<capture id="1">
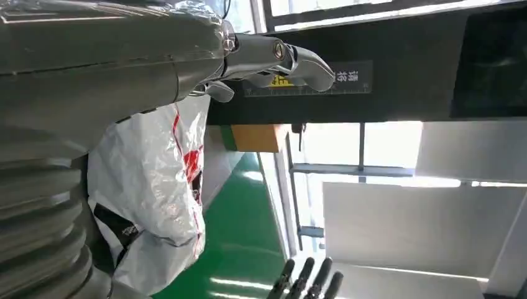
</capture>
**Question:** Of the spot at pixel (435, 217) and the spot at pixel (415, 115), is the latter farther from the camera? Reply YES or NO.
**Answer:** NO

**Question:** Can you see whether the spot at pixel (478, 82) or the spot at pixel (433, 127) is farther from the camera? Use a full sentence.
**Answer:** Between the spot at pixel (433, 127) and the spot at pixel (478, 82), the one that lies farther from the camera is the spot at pixel (433, 127).

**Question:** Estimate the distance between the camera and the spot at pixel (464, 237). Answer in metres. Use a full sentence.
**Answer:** The camera is separated from the spot at pixel (464, 237) by 2.94 m.

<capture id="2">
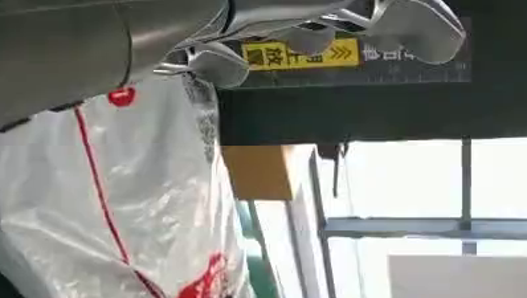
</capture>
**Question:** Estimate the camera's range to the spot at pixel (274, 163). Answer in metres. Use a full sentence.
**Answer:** Relative to the camera, the spot at pixel (274, 163) sits at a depth of 0.67 m.

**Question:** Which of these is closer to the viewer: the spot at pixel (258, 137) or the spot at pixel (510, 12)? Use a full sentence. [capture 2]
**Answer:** In the depth comparison of the spot at pixel (258, 137) and the spot at pixel (510, 12), the closer one is the spot at pixel (510, 12).

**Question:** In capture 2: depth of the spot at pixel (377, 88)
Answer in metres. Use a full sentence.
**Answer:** Seen from the camera, the spot at pixel (377, 88) lies at a depth of 0.44 m.

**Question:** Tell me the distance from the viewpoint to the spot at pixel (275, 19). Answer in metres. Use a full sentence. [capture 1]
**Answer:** The spot at pixel (275, 19) appears at a camera distance of 2.98 m.

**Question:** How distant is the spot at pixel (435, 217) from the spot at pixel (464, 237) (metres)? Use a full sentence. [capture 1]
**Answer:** The estimated distance from the spot at pixel (435, 217) to the spot at pixel (464, 237) is 0.38 m.

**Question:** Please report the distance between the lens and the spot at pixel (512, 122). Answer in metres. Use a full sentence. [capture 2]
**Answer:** Seen from the camera, the spot at pixel (512, 122) lies at a depth of 0.42 m.

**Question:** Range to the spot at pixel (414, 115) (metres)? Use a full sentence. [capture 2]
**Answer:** The distance from the camera to the spot at pixel (414, 115) comes out to 0.44 m.

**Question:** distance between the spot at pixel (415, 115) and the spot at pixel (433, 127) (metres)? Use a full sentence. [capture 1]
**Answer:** The distance separating the spot at pixel (415, 115) and the spot at pixel (433, 127) is roughly 2.57 m.

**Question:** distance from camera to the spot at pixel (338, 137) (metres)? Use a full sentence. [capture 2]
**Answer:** The spot at pixel (338, 137) lies at roughly 0.47 m from the camera.

